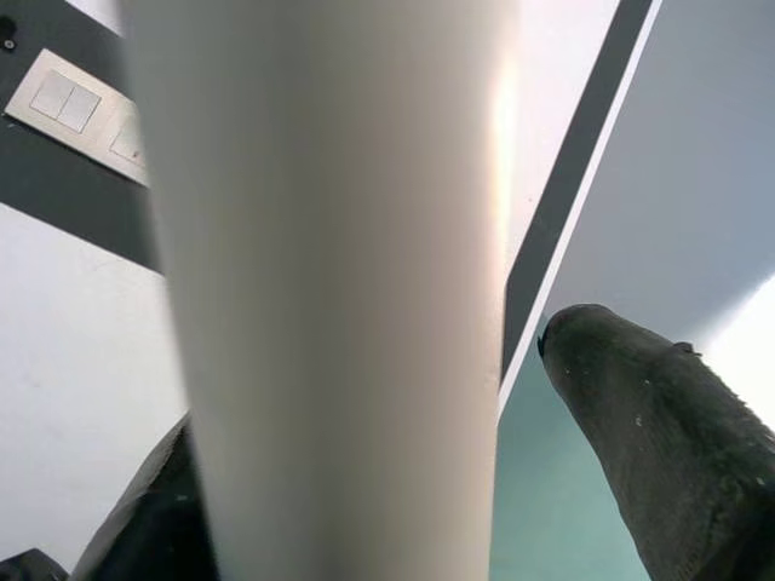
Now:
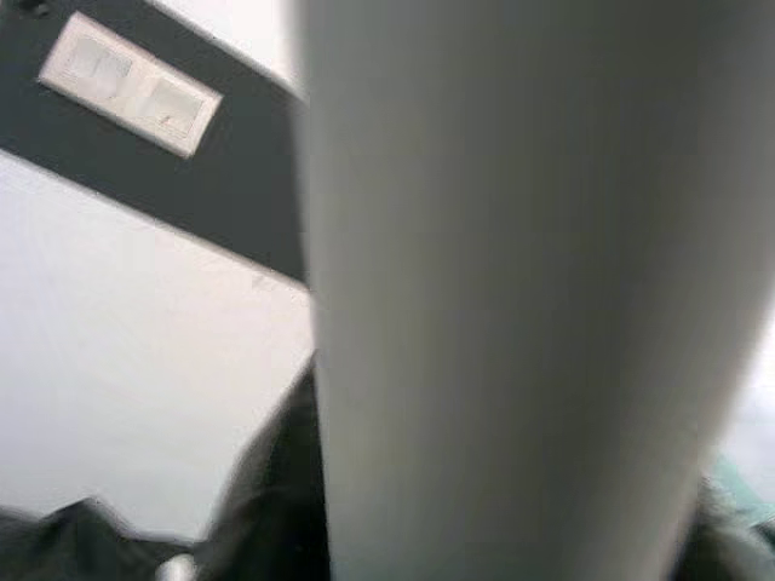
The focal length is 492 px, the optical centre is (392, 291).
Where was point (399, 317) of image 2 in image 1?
[257, 413]
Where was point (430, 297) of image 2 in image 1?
[280, 396]
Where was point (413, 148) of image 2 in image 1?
[258, 275]
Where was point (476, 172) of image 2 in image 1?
[308, 297]
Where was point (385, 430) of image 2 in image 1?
[252, 510]
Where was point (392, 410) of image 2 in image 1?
[257, 493]
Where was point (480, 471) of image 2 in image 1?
[334, 545]
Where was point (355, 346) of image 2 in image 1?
[224, 436]
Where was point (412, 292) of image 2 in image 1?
[265, 392]
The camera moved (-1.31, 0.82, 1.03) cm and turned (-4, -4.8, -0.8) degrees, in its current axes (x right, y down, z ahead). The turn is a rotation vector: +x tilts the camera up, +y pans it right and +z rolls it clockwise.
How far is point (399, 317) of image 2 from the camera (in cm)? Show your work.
Match in image 1: (257, 413)
Lens distortion: small
With the camera's turn undone = (257, 413) rotated by (4, 4.8, 0.8) degrees = (301, 374)
Disparity in x = 301 - 399 = -98 px
Pixels from centre = 301 - 392 = -91 px
Depth = (focal length × move right - pixels from centre × move ahead) / disparity = (492 × (-1.31) - (-91) × 1.03) / (-98) = (-644.52 - (-93.73)) / (-98) = -550.79 / (-98) = 5.6 cm
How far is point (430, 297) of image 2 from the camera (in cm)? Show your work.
Match in image 1: (280, 396)
Lens distortion: small
With the camera's turn undone = (280, 396) rotated by (4, 4.8, 0.8) degrees = (323, 358)
Disparity in x = 323 - 430 = -107 px
Pixels from centre = 323 - 392 = -69 px
Depth = (focal length × move right - pixels from centre × move ahead) / disparity = (492 × (-1.31) - (-69) × 1.03) / (-107) = (-644.52 - (-71.07)) / (-107) = -573.45 / (-107) = 5.4 cm
